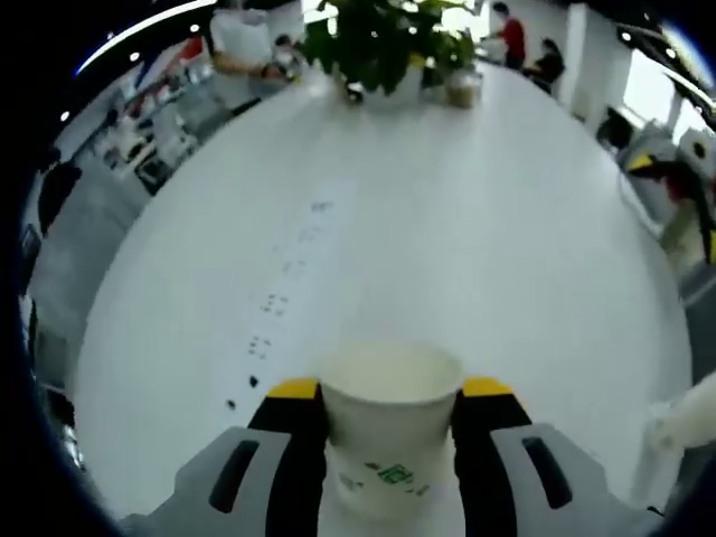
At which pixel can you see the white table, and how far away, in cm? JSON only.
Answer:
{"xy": [503, 246], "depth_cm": 22.2}

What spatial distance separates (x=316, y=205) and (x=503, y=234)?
219 mm

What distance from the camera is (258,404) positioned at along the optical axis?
0.158 m

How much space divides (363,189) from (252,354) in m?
0.222

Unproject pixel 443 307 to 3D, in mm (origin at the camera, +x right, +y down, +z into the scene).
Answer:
(52, 27, 194)

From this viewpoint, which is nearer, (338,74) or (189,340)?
(189,340)

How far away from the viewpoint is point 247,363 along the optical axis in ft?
0.583

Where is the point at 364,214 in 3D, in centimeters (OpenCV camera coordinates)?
(-2.0, -6.7, 25.8)

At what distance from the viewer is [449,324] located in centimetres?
18.6

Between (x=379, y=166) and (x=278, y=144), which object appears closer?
(x=379, y=166)

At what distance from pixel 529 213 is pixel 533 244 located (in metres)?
0.052

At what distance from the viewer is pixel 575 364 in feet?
0.494

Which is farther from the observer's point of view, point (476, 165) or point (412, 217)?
point (476, 165)

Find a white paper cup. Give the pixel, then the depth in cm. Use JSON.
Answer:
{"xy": [389, 442], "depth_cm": 7.5}

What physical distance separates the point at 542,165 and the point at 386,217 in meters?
0.296

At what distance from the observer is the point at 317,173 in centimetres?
31.2

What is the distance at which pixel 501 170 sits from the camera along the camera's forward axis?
0.959 ft

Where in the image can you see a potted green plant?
(386,50)

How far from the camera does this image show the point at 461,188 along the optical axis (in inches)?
10.69

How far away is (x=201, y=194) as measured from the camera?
341mm
